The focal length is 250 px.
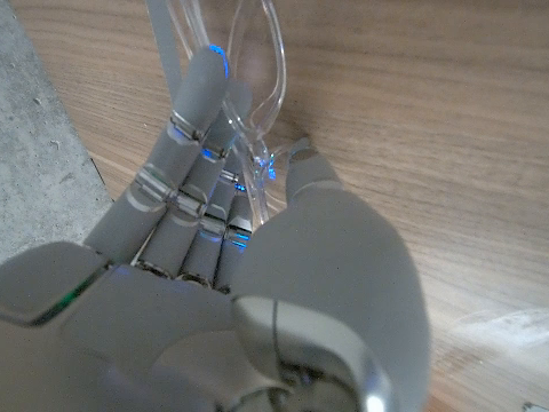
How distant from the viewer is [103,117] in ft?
0.769

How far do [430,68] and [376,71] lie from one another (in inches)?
0.71

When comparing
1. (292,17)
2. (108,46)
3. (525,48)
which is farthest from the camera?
(108,46)

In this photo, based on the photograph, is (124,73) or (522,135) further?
(124,73)

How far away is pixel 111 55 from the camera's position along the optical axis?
0.602 feet

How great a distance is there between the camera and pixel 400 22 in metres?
0.099

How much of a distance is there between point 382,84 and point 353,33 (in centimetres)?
2.2

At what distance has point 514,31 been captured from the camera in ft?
0.294

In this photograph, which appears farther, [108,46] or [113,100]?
[113,100]

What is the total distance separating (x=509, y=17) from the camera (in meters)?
0.089

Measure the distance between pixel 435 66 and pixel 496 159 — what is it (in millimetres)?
41

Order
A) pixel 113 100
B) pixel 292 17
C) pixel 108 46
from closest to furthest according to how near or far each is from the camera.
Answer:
pixel 292 17, pixel 108 46, pixel 113 100

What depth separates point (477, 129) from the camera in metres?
0.108

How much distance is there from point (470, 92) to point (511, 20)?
0.020 m

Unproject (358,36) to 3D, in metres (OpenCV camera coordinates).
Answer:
(0.032, -0.061, 0.106)

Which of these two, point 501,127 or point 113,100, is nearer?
point 501,127

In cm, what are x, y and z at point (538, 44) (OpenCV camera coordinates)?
(7.7, -4.5, 8.9)

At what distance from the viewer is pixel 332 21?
0.352ft

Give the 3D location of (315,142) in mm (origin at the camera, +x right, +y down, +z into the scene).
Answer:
(21, -32, 144)

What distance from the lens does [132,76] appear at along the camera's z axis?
18.5 cm

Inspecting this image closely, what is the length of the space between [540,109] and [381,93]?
4.8 cm

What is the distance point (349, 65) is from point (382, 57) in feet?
0.042

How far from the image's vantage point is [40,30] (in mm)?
206
